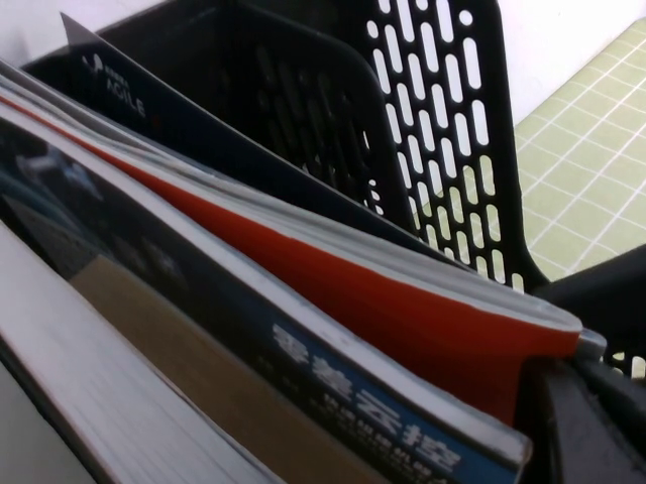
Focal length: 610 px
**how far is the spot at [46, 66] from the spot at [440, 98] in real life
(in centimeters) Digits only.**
17.9

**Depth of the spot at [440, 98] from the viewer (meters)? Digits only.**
0.308

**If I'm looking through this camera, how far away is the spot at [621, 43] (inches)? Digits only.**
33.3

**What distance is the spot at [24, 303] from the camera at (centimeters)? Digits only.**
14.0

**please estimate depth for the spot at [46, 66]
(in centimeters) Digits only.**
22.6

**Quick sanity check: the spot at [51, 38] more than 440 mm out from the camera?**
no

